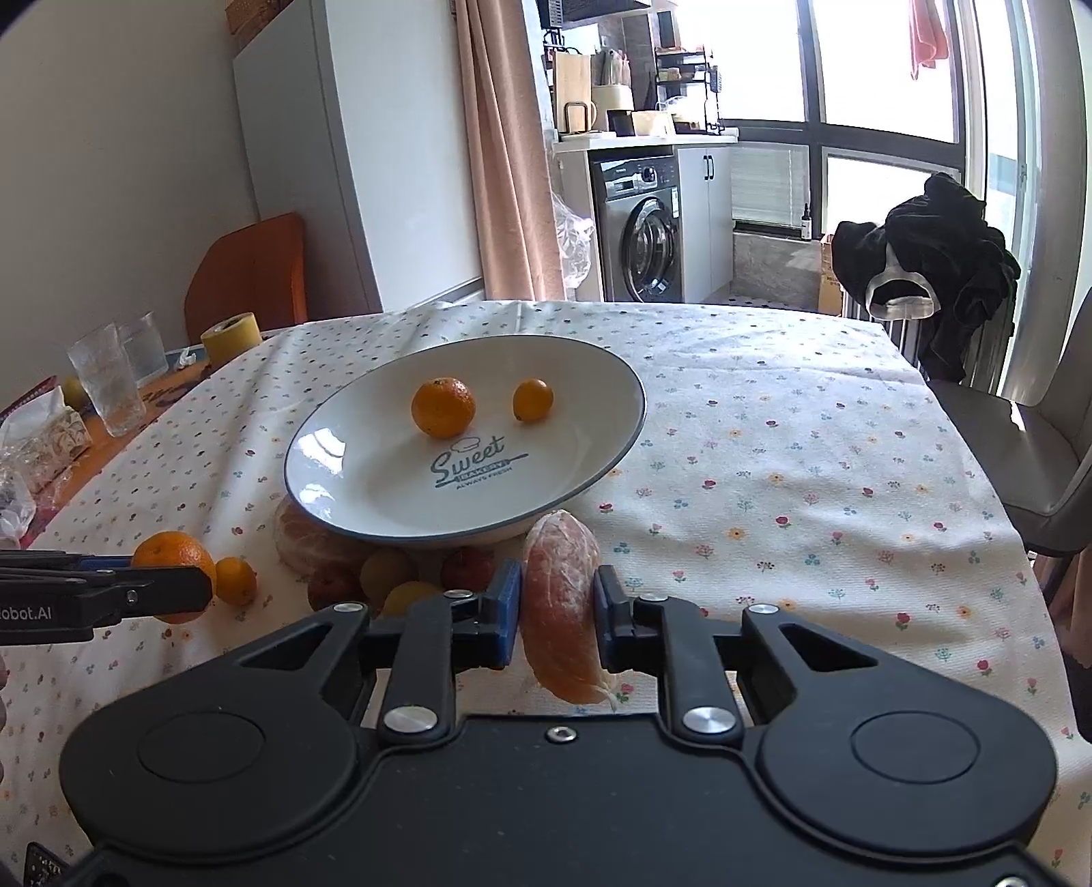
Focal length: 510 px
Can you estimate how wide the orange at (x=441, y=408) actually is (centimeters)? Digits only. 3.9
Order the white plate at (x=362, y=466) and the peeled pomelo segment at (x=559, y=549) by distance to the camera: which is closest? peeled pomelo segment
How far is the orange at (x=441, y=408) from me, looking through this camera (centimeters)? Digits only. 30.3
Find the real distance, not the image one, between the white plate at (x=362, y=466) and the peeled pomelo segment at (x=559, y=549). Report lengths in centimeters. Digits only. 20.5
